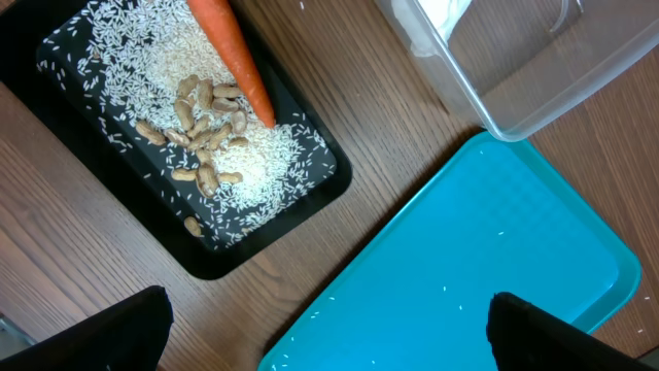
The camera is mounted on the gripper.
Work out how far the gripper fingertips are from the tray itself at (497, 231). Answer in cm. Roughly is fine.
About 35 centimeters straight-line.
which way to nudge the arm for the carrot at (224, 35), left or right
Going by the photo, left.
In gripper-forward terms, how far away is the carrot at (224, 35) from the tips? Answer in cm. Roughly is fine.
Estimated 23 centimeters.
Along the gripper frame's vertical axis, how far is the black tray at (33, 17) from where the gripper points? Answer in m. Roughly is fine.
The gripper should go 0.08 meters up.
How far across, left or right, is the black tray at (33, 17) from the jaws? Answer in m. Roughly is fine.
Close to 0.24 meters left.
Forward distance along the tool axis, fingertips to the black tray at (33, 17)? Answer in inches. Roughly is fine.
Roughly 9 inches.
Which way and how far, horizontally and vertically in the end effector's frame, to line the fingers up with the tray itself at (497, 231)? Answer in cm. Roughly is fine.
Shift 19 centimeters right and 14 centimeters down.
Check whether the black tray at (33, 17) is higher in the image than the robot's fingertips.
Yes.
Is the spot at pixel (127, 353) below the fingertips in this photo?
Yes.
